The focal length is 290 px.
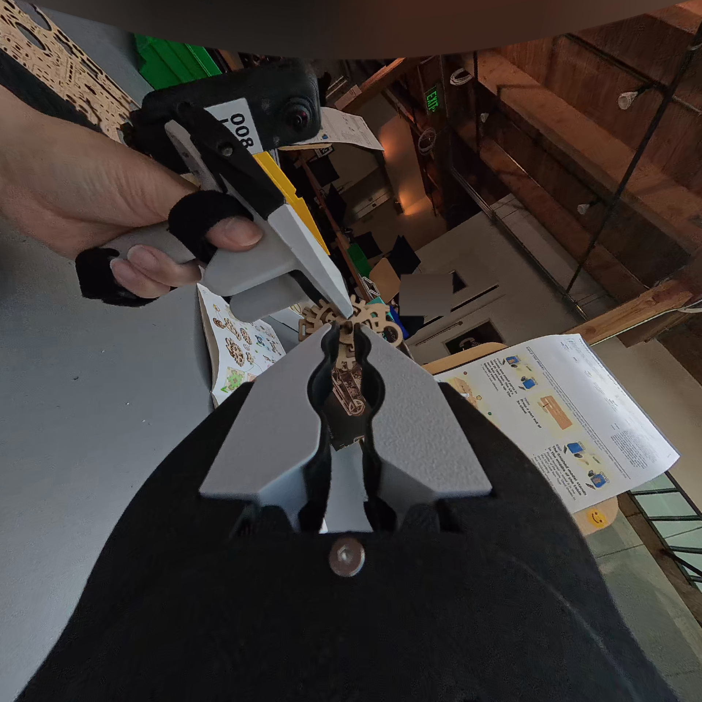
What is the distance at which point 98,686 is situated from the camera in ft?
0.124

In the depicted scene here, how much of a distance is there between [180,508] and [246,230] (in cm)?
13.2

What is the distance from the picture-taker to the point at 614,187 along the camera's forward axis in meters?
2.797

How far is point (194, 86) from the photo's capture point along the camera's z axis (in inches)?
7.22

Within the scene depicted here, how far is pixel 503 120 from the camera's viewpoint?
4330mm

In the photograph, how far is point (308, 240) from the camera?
0.495 feet

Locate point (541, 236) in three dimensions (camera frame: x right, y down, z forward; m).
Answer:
(3.016, -1.817, 4.668)

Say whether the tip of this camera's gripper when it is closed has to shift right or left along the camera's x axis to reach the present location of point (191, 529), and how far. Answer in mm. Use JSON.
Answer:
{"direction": "left", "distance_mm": 30}

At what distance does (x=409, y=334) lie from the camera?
2.522 metres

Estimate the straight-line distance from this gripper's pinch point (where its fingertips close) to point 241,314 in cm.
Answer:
7.9

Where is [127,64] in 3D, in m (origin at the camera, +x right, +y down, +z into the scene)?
(-0.388, -0.496, 0.511)

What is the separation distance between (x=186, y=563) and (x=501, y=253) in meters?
5.782

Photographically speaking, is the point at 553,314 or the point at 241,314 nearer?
the point at 241,314

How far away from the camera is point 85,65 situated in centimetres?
38.0

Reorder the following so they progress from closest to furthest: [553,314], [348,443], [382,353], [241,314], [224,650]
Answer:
[224,650] < [382,353] < [241,314] < [348,443] < [553,314]

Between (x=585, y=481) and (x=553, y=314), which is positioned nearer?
(x=585, y=481)

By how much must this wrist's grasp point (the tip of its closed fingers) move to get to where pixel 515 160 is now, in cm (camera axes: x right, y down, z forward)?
(255.6, -294.5, 442.4)

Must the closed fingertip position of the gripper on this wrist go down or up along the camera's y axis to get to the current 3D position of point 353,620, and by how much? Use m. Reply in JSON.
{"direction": "down", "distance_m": 0.053}

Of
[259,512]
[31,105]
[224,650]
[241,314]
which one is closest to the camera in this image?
[224,650]

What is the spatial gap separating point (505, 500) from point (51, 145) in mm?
225

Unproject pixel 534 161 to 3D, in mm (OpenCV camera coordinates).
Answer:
(2599, -2687, 4167)

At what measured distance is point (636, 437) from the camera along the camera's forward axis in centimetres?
50.8

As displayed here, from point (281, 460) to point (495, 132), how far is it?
6214mm

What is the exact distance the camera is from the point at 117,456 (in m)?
0.193

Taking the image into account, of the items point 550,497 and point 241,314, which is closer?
point 550,497

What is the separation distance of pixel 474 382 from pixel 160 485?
22.69 inches

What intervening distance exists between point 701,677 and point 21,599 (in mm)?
5286
